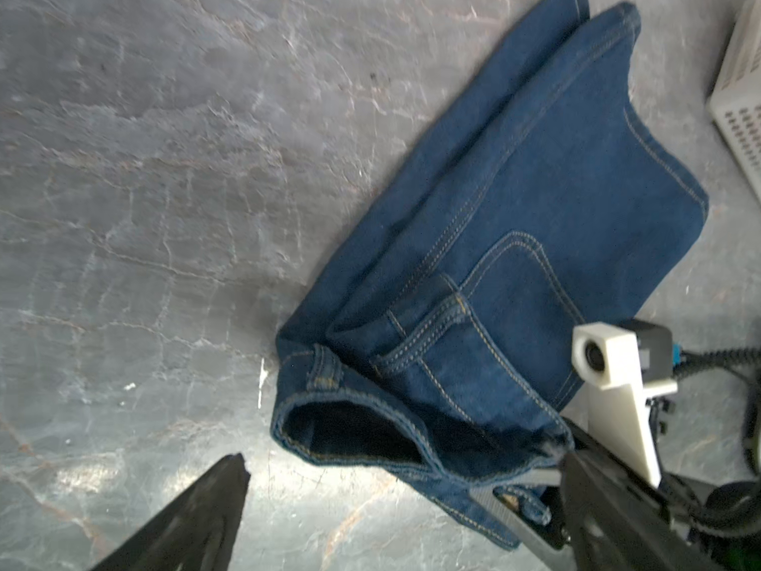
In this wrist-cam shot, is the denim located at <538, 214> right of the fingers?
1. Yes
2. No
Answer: 1
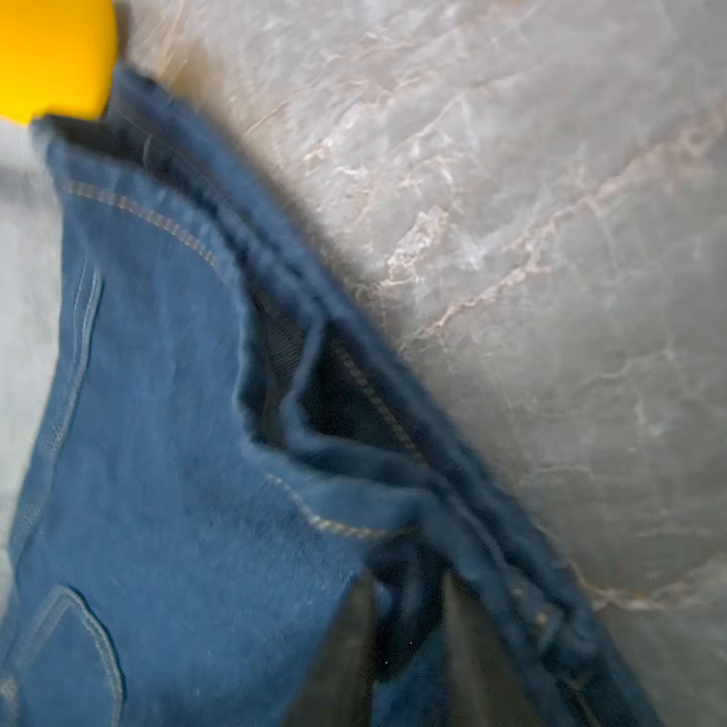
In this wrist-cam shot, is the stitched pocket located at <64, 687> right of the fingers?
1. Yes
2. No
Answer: 2
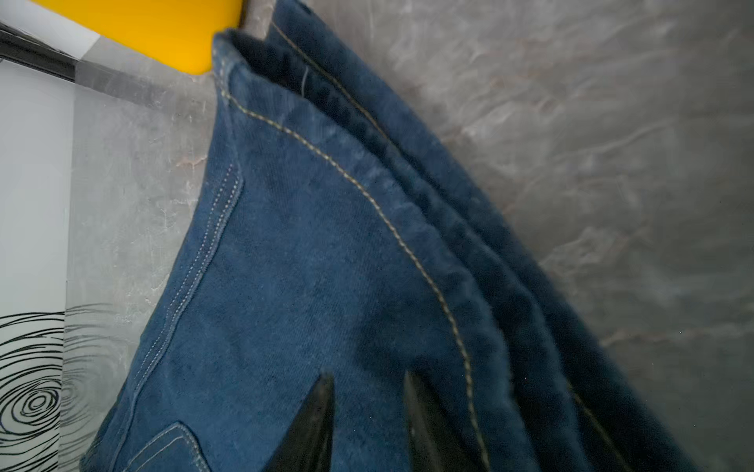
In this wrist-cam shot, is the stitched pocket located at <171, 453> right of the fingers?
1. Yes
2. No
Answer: 2
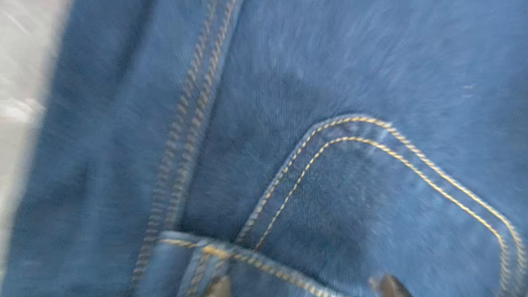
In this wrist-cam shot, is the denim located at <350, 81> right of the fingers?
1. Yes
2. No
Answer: 1
